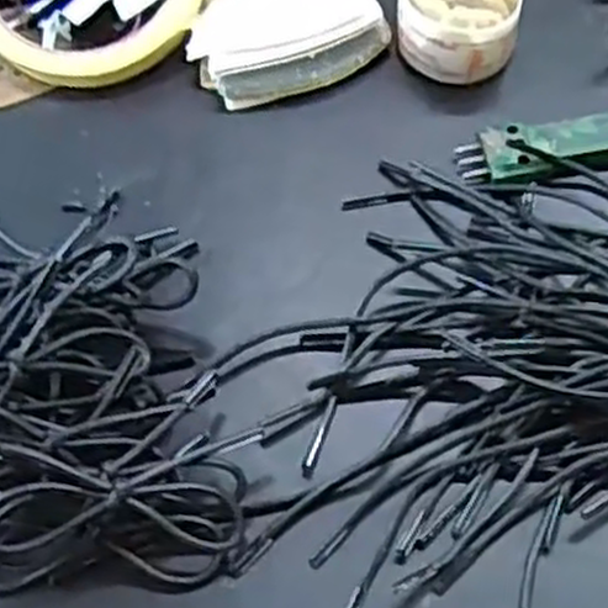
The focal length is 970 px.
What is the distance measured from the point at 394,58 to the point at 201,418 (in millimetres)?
164

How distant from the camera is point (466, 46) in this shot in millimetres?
349

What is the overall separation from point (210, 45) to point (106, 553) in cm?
19.3

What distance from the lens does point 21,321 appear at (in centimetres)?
29.2

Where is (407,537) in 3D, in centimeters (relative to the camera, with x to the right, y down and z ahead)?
(3.1, 6.9, 28.0)

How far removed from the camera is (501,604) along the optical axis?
26.8 centimetres

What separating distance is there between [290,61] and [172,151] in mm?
54

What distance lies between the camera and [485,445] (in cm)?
29.0

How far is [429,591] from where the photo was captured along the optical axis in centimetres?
27.2

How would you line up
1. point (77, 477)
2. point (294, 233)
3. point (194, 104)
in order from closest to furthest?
1. point (77, 477)
2. point (294, 233)
3. point (194, 104)

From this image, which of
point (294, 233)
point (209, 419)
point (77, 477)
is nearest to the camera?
point (77, 477)

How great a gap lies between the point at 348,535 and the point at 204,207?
13.1cm

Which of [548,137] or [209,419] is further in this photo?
[548,137]

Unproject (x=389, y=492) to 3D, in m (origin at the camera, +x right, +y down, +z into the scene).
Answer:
(0.026, 0.057, 0.288)

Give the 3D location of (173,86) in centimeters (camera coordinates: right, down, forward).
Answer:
(-4.9, -8.2, 37.9)

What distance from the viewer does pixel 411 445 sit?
0.29m

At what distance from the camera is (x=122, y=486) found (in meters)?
0.27

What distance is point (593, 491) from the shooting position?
11.00 inches

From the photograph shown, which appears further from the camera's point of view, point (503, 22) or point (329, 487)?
point (503, 22)

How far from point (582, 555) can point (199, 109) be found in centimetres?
21.4

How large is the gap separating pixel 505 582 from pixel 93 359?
140 millimetres

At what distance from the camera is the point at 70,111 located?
37.7cm

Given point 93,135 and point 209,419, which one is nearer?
point 209,419
